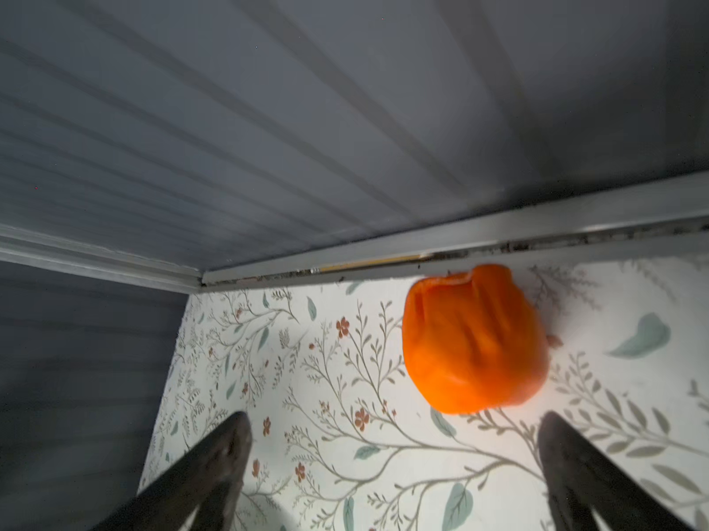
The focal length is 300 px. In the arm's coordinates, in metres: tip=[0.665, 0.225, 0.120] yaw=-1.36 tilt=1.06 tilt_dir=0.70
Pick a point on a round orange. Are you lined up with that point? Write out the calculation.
Round orange: pixel (473, 340)
Where the gripper would land if lowered vertically: (512, 414)
Offset right in the image ≈ 0.012 m (as if seen from straight overhead; perspective puts the point's pixel left of the landing spot)
Offset up in the image ≈ 0.029 m
Image right, in the arm's axes = (cos(yaw), sin(yaw)) = (cos(-1.36), sin(-1.36)) = (0.209, -0.978)
Image up, in the arm's axes = (-sin(yaw), cos(yaw)) = (0.978, 0.209)
Move = offset right · image right + offset up · image up = 0.012 · (0.209, -0.978) + 0.029 · (0.978, 0.209) = (0.031, -0.006) m
Goal = tip + move = (0.665, 0.225) + (0.031, -0.006) = (0.696, 0.219) m
Distance to move = √(0.031² + (-0.006)²) = 0.032 m
Lined up (within 0.02 m)? 0.032 ≥ 0.02, so no
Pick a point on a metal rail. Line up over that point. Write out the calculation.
Metal rail: pixel (584, 230)
Where the gripper would land if lowered vertically: (512, 414)
Offset right in the image ≈ 0.055 m
Offset up in the image ≈ 0.096 m
Image right, in the arm's axes = (cos(yaw), sin(yaw)) = (cos(-1.36), sin(-1.36)) = (0.209, -0.978)
Image up, in the arm's axes = (-sin(yaw), cos(yaw)) = (0.978, 0.209)
Move = offset right · image right + offset up · image up = 0.055 · (0.209, -0.978) + 0.096 · (0.978, 0.209) = (0.105, -0.034) m
Goal = tip + move = (0.665, 0.225) + (0.105, -0.034) = (0.770, 0.191) m
Distance to move = √(0.105² + (-0.034)²) = 0.110 m
Lined up before the move (within 0.02 m)? 0.110 ≥ 0.02, so no
